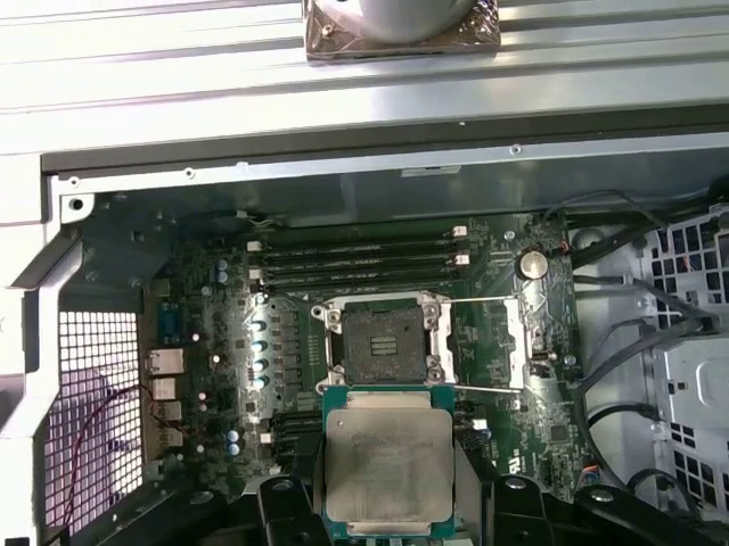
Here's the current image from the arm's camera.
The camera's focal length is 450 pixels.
- camera depth of the round coin battery (centimetres): 32.8
- the round coin battery located at (x=532, y=265)–the chip located at (x=387, y=461) distance (centimetres): 22.1
- the round coin battery span across (centimetres): 2.4
